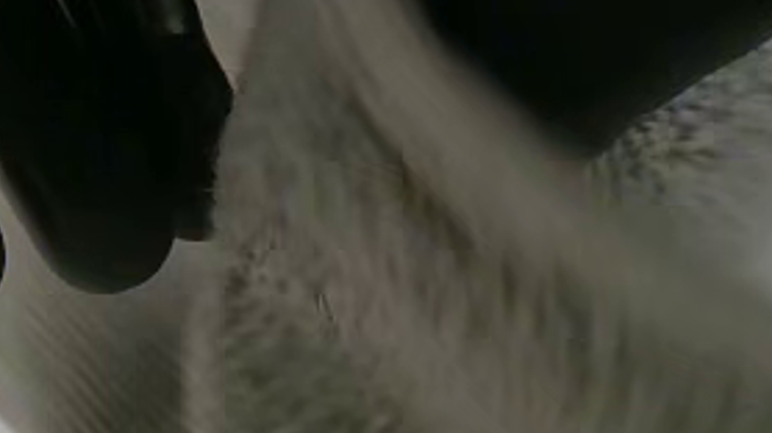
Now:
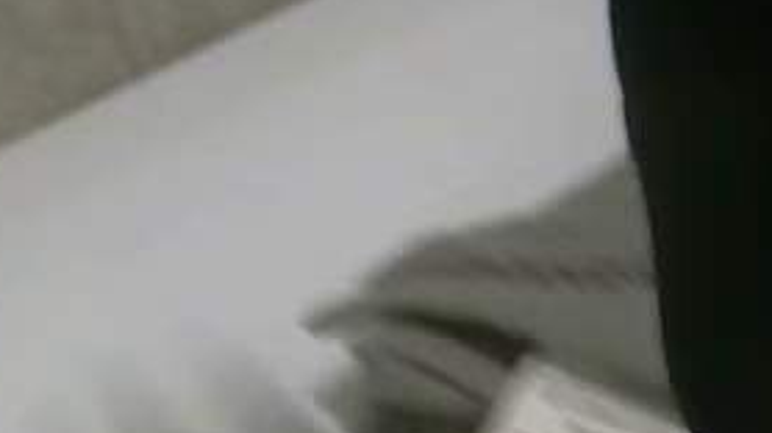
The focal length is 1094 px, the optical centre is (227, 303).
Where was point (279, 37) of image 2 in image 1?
out of view
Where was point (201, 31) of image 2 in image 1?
out of view
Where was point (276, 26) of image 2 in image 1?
out of view
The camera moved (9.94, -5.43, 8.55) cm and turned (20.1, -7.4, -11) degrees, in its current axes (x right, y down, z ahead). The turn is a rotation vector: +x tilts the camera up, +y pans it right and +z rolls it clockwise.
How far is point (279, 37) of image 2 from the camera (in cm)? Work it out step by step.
In image 1: out of view, so can't triangulate
Depth ~ 65.7 cm
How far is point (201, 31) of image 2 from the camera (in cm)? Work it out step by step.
In image 1: out of view, so can't triangulate
Depth ~ 68.3 cm
